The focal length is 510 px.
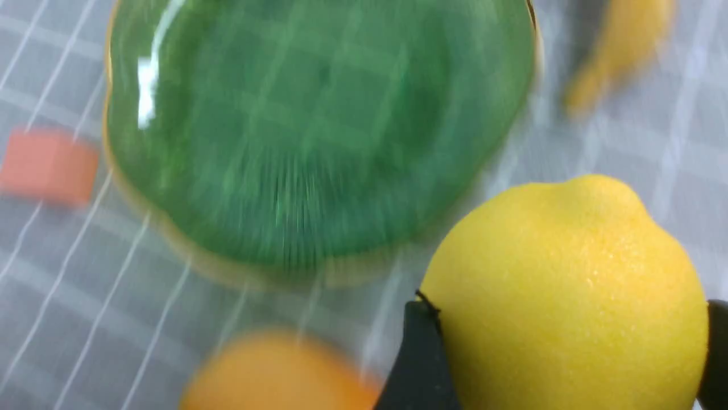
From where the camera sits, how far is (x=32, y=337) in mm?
322

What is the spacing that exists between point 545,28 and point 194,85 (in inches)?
8.71

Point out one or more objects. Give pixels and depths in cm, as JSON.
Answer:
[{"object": "lemon", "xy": [569, 285], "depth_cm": 9.3}]

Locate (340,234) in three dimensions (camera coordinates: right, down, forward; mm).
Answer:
(-15, 13, 289)

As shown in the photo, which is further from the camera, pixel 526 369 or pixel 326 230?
pixel 326 230

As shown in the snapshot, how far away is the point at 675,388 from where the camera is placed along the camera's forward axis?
0.09m

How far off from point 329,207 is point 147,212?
0.12m

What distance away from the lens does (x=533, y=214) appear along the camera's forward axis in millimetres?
104

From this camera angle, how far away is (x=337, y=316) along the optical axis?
284mm

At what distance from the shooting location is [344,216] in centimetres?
29.6

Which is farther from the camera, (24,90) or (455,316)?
(24,90)

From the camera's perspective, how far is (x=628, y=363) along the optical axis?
0.291 feet

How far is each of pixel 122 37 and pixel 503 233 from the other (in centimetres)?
30.3

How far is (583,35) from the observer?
11.69 inches

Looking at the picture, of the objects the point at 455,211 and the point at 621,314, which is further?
the point at 455,211

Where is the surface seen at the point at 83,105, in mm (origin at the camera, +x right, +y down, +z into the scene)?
(-200, -75, 364)

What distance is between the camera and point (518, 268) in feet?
0.32

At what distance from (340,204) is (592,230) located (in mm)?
211
